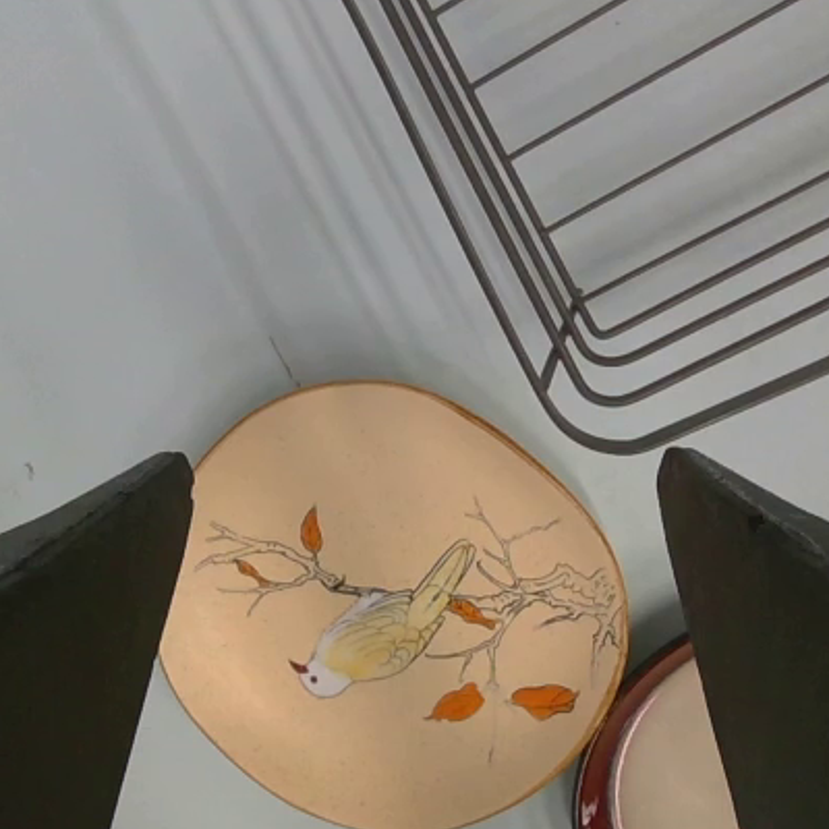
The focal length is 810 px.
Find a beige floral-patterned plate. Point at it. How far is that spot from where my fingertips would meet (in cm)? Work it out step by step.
Where the fingertips would meet: pixel (421, 470), depth: about 14.9 cm
Beige floral-patterned plate: pixel (394, 637), depth: about 36.0 cm
Ahead = object depth - fingertip depth = 36.0 - 14.9 = 21.1 cm
Right of the fingertips: about -1.5 cm
Down from the fingertips: about 10.0 cm
Straight-line distance = sqrt(ahead^2 + right^2 + down^2) = sqrt(21.1^2 + (-1.5)^2 + 10.0^2) = 23.4 cm
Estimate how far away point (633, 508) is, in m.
0.342
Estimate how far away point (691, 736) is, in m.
0.347
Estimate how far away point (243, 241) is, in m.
0.346
